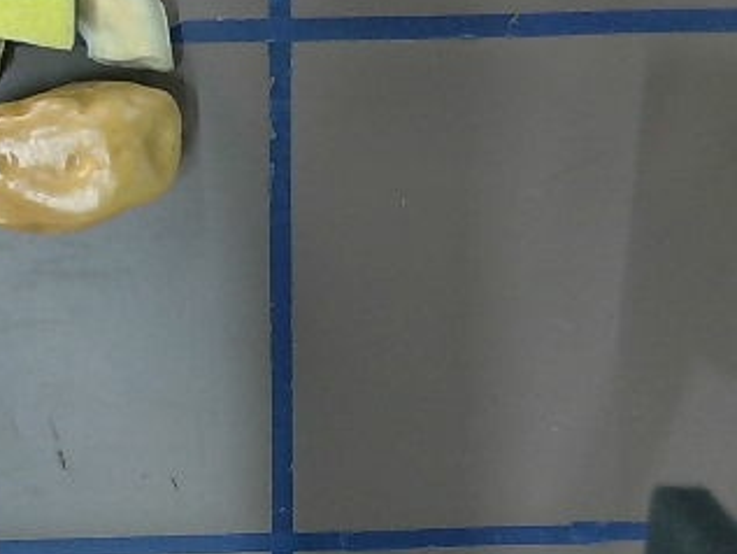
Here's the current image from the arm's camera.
Can you tell how far point (670, 510) is from the camera? No need to be exact.
Answer: 14 cm
Give me the range from the camera to point (673, 476). No need to be exact.
Answer: 51 cm
Quick one: depth of point (224, 352)? No need to be exact.
Answer: 48 cm
What is the distance between the camera and point (224, 399)? No need to be exact.
Answer: 48 cm
What distance is point (624, 313) from the camera at? No need to be exact.
Answer: 50 cm
Point (294, 320) is less than 84 cm from camera, true? Return a boolean.
Answer: True
